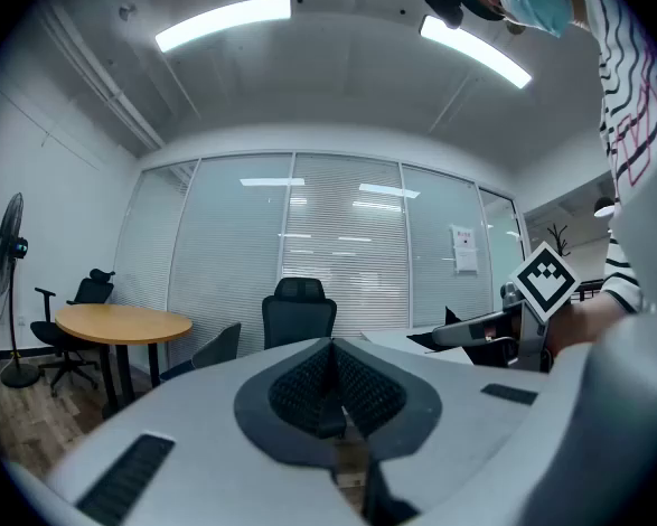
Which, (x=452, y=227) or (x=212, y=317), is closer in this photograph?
(x=212, y=317)

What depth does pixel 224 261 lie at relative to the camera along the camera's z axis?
1290mm

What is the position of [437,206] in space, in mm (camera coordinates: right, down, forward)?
(1098, -568, 1473)

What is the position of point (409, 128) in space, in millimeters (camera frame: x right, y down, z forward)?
(978, -1646, 1589)

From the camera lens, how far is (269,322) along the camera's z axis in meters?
1.10

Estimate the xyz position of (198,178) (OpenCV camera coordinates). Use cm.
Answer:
(-135.0, -86.0, 138.6)

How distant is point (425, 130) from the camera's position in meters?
1.59

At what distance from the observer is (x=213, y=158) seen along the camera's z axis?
1423 millimetres

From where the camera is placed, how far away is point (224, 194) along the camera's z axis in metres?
1.38

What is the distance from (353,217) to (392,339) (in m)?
1.00

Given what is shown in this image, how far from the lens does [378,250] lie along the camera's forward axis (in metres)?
1.38

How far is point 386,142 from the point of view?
154.4 cm

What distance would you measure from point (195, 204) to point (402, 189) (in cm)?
202.7

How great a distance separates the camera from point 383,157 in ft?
4.92

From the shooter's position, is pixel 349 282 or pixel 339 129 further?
pixel 339 129

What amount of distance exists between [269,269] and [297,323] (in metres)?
0.49

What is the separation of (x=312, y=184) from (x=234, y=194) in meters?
0.73

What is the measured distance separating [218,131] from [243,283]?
71.21 inches

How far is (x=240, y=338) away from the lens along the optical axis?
120.8cm

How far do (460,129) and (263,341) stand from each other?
354.4cm

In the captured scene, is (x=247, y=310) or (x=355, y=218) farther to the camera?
(x=355, y=218)
